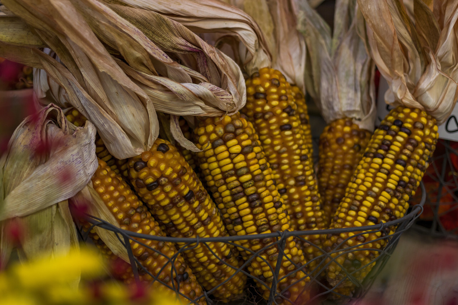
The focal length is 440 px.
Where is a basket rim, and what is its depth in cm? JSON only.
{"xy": [262, 236], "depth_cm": 30.7}
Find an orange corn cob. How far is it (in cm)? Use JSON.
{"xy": [187, 215], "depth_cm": 35.5}
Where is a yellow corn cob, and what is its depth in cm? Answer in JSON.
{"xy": [285, 151], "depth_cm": 40.3}
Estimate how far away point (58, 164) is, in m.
0.309
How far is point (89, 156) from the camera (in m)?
0.321
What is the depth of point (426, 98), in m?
0.399
